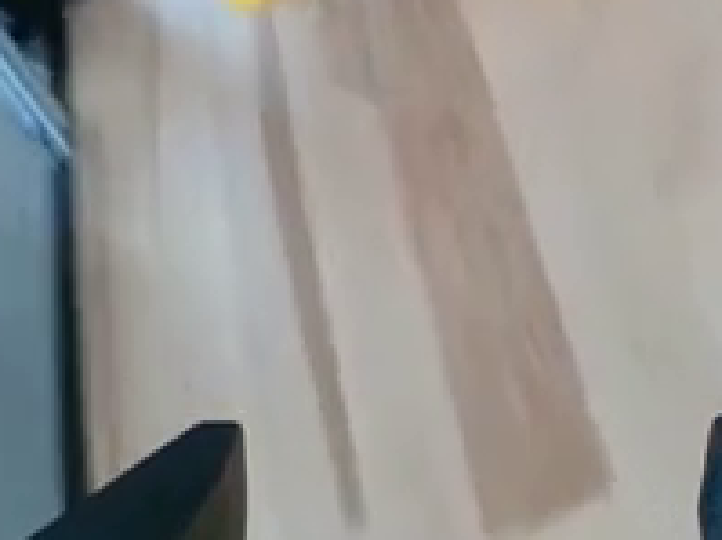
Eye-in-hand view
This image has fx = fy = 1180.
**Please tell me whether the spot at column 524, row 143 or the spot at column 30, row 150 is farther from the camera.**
spot at column 30, row 150

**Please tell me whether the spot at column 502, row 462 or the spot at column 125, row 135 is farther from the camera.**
spot at column 125, row 135

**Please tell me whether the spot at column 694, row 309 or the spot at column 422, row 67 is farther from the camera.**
spot at column 422, row 67

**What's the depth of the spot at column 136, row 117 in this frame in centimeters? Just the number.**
59.1

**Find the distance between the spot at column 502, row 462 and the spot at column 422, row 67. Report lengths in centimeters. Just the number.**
16.7

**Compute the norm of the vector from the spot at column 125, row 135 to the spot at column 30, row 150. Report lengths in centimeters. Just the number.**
8.2

